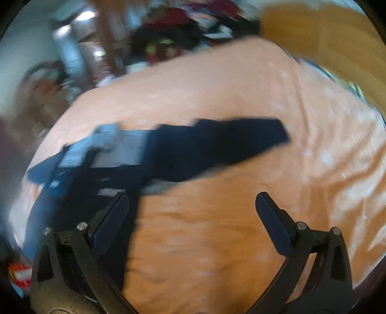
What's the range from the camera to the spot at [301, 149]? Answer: 0.278 m
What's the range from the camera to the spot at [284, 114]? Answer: 0.350 m
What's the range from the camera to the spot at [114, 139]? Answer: 0.542 m
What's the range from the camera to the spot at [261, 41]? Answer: 0.643 m
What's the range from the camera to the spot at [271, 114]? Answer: 0.383 m
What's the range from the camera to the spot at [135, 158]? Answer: 0.450 m
